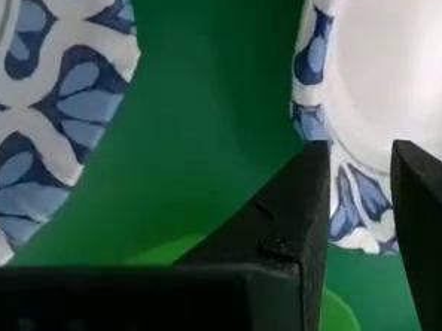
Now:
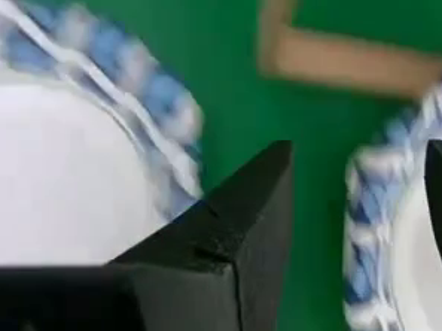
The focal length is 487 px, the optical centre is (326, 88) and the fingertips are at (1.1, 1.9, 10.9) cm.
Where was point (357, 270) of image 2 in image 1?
[315, 41]
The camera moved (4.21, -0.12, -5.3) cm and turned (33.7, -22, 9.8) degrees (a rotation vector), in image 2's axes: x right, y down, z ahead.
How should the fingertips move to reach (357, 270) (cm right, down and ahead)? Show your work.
In image 1: (315, 41)
Lens distortion: small
Corrected for the turn = (315, 41) rotated by (-33.7, 22, -9.8) degrees = (547, 344)
Parallax in x = 547 − 357 = 190 px
Pixels from centre = 547 − 326 = 221 px
Depth = (focal length × move right − pixels from centre × move ahead) ÷ parallax = (487 × 4.21 − 221 × (-5.3)) ÷ 190 = (2050.27 − (-1171.3)) ÷ 190 = 3221.57 ÷ 190 = 17.0 cm
Right of the camera = (x − centre x) × depth ÷ focal length = (357 − 326) × 17.0 ÷ 487 = 1.1 cm
Down from the camera = (y − centre y) × depth ÷ focal length = (270 − 88) × 17.0 ÷ 487 = 6.4 cm
Offset = (right, down, depth) − fingertips = (1.1, 6.4, 17.0) − (1.1, 1.9, 10.9) = (0.0, 4.5, 6.1) cm
Between the fingers? no
